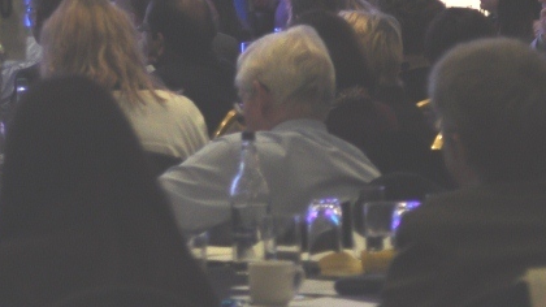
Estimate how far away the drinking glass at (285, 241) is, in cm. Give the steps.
Endpoints: (294, 215), (294, 262)
Physical size ≈ 10.1 cm
Size in pixels = 262 - 215 = 47 px
Focal length ≈ 3620 px
Depth = focal length · physical size / size in pixels = 3620 · 10.1 / 47 = 777.9 cm
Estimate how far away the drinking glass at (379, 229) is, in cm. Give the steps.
Endpoints: (378, 201), (378, 251)
Physical size ≈ 9.9 cm
Size in pixels = 251 - 201 = 50 px
Depth = focal length · physical size / size in pixels = 3620 · 9.9 / 50 = 716.8 cm
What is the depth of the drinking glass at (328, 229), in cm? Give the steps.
Endpoints: (324, 198), (324, 253)
Physical size ≈ 11.8 cm
Size in pixels = 253 - 198 = 55 px
Depth = focal length · physical size / size in pixels = 3620 · 11.8 / 55 = 776.7 cm
